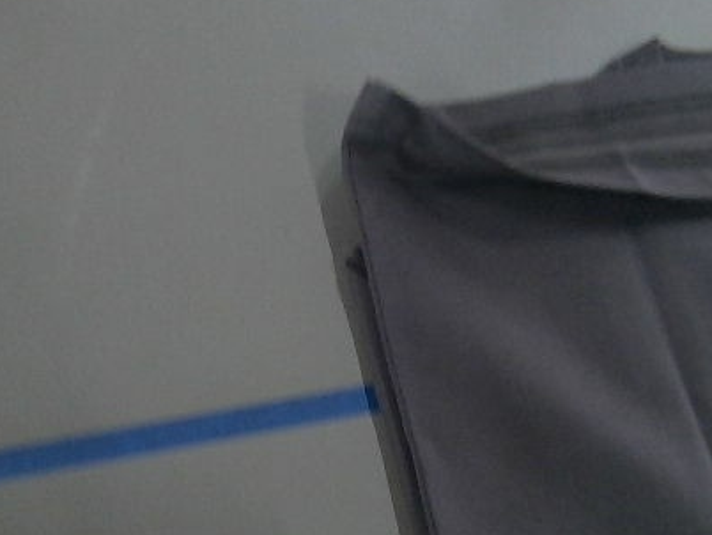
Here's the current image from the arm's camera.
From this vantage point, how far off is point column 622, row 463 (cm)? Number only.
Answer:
26.6
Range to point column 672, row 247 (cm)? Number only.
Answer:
30.0
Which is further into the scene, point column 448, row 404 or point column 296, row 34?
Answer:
point column 296, row 34
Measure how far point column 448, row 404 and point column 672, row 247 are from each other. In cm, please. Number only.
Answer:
10.6
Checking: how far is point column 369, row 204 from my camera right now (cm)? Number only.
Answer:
29.7
